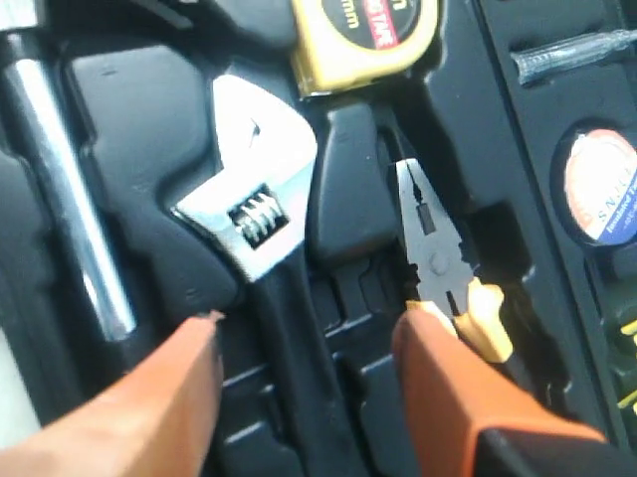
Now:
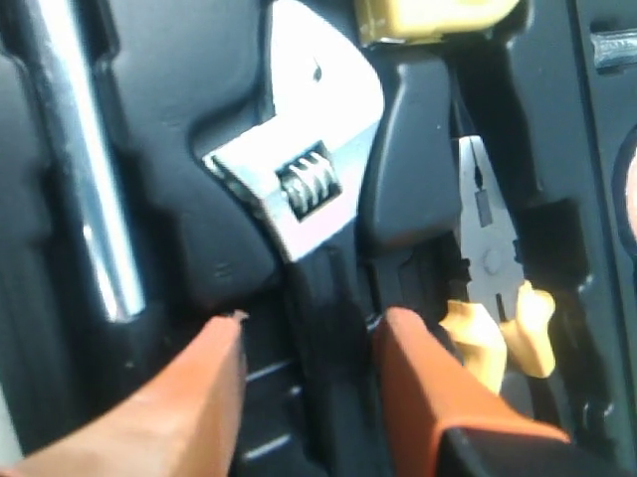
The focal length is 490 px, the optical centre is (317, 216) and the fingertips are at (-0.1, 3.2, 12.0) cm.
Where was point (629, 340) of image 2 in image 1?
[584, 320]
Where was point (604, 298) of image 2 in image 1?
[550, 285]
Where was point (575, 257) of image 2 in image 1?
[519, 251]
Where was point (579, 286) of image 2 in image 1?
[523, 277]
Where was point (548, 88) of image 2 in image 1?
[469, 109]
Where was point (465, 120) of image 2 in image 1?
[406, 142]
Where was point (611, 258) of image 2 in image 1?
[555, 249]
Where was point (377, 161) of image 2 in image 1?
[317, 192]
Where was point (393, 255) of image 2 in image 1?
[351, 267]
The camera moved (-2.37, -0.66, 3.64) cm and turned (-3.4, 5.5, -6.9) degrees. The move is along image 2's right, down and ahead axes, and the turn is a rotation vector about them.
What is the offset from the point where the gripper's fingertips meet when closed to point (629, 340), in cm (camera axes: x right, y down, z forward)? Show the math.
In image 1: (584, 320)
Lens distortion: small
Without the rotation = (584, 320) rotated by (3.4, -5.5, 6.9) degrees = (512, 313)
Disparity in x = 512 − 629 = -117 px
Pixels from centre = 512 − 317 = 195 px
Depth = (focal length × move right − pixels from centre × move ahead) ÷ disparity = (490 × (-2.37) − 195 × 3.64) ÷ (-117) = (-1161.3 − 709.8) ÷ (-117) = -1871.1 ÷ (-117) = 16.0 cm
Right of the camera = (x − centre x) × depth ÷ focal length = (629 − 317) × 16.0 ÷ 490 = 10.2 cm
Down from the camera = (y − centre y) × depth ÷ focal length = (340 − 216) × 16.0 ÷ 490 = 4.0 cm
From the fingertips = (right, down, depth) − fingertips = (10.2, 4.0, 16.0) − (-0.1, 3.2, 12.0) = (10.3, 0.8, 4.0) cm
Between the fingers? no
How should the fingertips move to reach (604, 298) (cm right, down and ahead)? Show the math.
In image 1: (550, 285)
Lens distortion: small
Without the rotation = (550, 285) rotated by (3.4, -5.5, 6.9) degrees = (486, 277)
Disparity in x = 486 − 604 = -118 px
Pixels from centre = 486 − 317 = 169 px
Depth = (focal length × move right − pixels from centre × move ahead) ÷ disparity = (490 × (-2.37) − 169 × 3.64) ÷ (-118) = (-1161.3 − 615.16) ÷ (-118) = -1776.46 ÷ (-118) = 15.1 cm
Right of the camera = (x − centre x) × depth ÷ focal length = (604 − 317) × 15.1 ÷ 490 = 8.8 cm
Down from the camera = (y − centre y) × depth ÷ focal length = (298 − 216) × 15.1 ÷ 490 = 2.5 cm
From the fingertips = (right, down, depth) − fingertips = (8.8, 2.5, 15.1) − (-0.1, 3.2, 12.0) = (8.9, -0.7, 3.1) cm
Between the fingers? no
